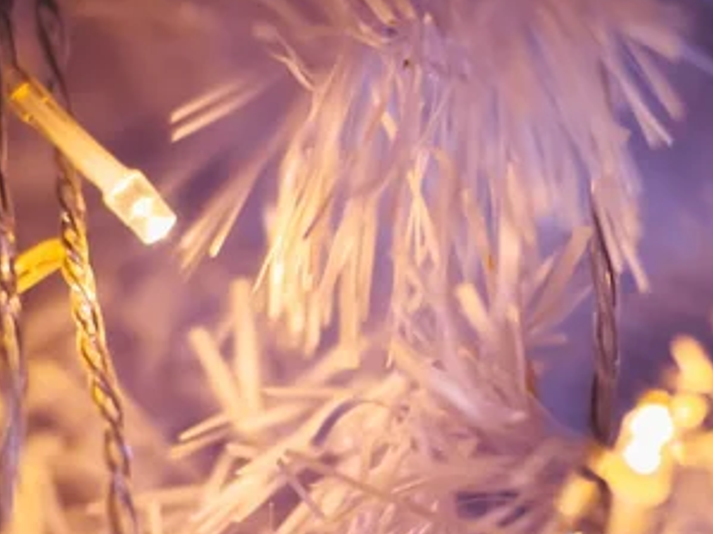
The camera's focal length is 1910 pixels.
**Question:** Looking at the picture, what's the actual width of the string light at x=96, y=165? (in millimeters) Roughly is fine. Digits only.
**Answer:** 4

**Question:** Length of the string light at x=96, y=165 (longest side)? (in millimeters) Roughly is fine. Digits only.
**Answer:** 28

